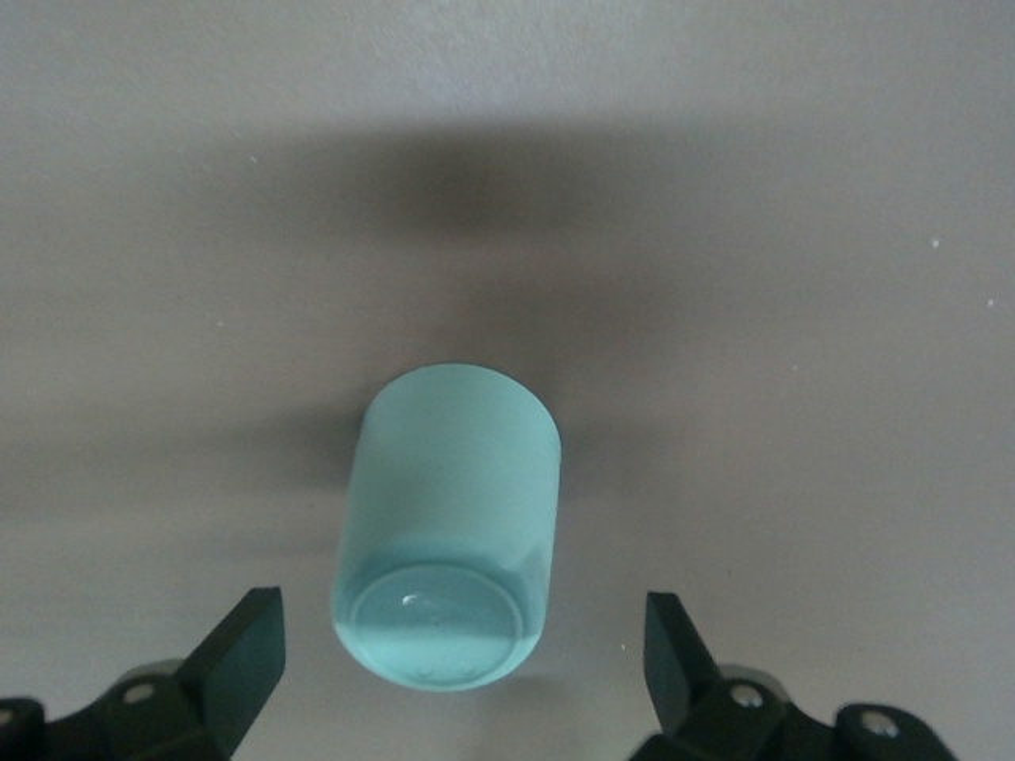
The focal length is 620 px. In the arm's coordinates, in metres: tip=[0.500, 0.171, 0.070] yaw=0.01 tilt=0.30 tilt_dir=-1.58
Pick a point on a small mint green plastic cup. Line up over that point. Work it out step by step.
Small mint green plastic cup: pixel (446, 547)
Where the gripper would land: (471, 606)
Gap right in the picture ≈ -0.004 m
Gap up in the picture ≈ 0.026 m
Picture right, in the arm's axes = (cos(yaw), sin(yaw)) = (cos(0.01), sin(0.01)) = (1.000, 0.010)
Picture up, in the arm's axes = (-sin(yaw), cos(yaw)) = (-0.010, 1.000)
Move = gap right × picture right + gap up × picture up = -0.004 × (1.000, 0.010) + 0.026 × (-0.010, 1.000) = (-0.004, 0.026) m
Target = tip + move = (0.500, 0.171) + (-0.004, 0.026) = (0.496, 0.197) m
Length of the move = √((-0.004)² + 0.026²) = 0.026 m
Lined up already (within 0.02 m)? 0.026 ≥ 0.02, so no
